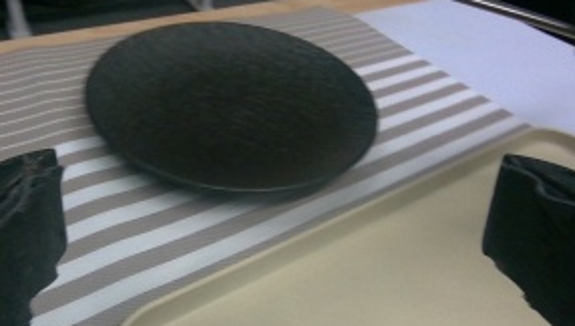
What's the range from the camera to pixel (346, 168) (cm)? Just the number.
27.0
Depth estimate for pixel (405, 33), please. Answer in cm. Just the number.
50.1
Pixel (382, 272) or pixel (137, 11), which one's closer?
pixel (382, 272)
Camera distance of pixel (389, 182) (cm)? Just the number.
30.6
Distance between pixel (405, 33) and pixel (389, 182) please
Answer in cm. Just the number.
25.8
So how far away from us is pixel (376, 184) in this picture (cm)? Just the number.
30.2
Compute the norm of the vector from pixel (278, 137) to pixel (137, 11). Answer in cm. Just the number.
175.7
